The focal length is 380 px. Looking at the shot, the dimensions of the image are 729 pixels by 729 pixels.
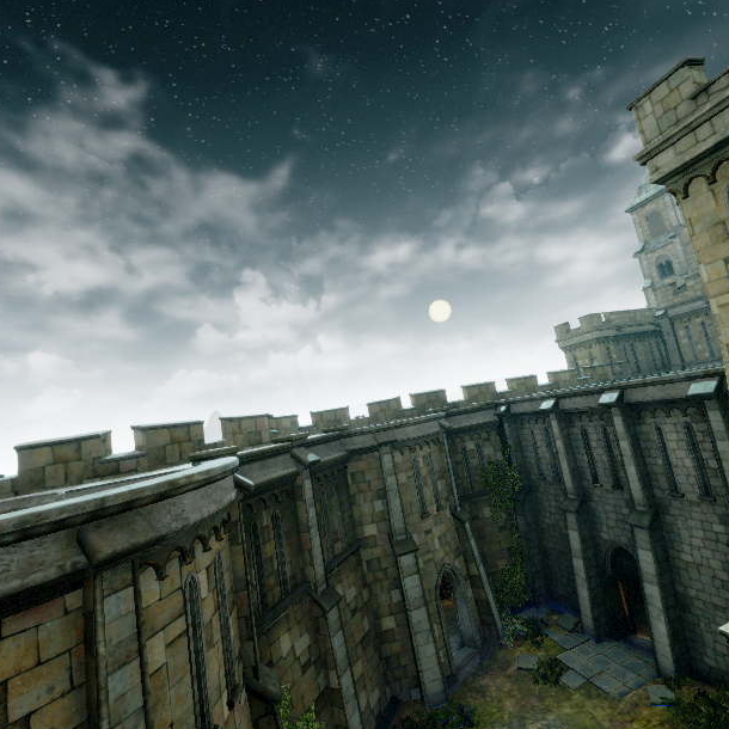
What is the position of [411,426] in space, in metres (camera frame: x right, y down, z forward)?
(2.12, 2.78, 17.13)

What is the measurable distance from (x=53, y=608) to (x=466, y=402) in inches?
913

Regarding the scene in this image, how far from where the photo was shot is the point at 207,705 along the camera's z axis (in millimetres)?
6359

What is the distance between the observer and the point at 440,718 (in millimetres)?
13459

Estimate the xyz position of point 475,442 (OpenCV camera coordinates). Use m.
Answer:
(6.08, 4.33, 20.99)

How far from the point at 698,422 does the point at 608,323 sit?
22.4 m

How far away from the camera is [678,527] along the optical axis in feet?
44.5

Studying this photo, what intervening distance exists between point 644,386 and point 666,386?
674 mm

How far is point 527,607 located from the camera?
19.3 metres

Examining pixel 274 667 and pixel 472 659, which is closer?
pixel 274 667

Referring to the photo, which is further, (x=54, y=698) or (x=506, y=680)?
(x=506, y=680)

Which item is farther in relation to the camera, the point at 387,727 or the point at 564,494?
the point at 564,494

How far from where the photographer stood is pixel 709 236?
8.21 metres

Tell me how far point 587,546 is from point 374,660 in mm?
10111

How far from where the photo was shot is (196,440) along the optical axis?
559 inches

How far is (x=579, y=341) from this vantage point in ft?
108

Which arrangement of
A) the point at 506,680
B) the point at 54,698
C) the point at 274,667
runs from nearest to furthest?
the point at 54,698
the point at 274,667
the point at 506,680

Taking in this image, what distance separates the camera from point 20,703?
4372 mm

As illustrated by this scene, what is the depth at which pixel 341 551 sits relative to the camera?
1474 centimetres

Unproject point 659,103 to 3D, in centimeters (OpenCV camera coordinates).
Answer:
(670, -592, 858)

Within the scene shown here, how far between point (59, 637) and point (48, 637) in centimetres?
11

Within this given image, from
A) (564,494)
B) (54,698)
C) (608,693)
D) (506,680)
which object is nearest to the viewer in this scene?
(54,698)

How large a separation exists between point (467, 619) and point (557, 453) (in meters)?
8.39
